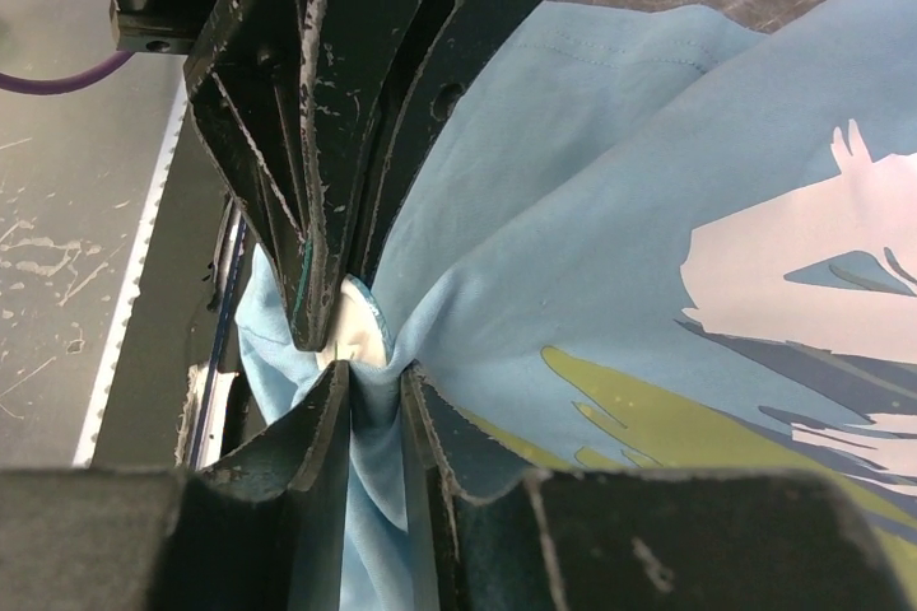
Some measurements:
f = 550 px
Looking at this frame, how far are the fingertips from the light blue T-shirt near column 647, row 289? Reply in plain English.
Straight-line range from the fingertips to the light blue T-shirt: 8.8 centimetres.
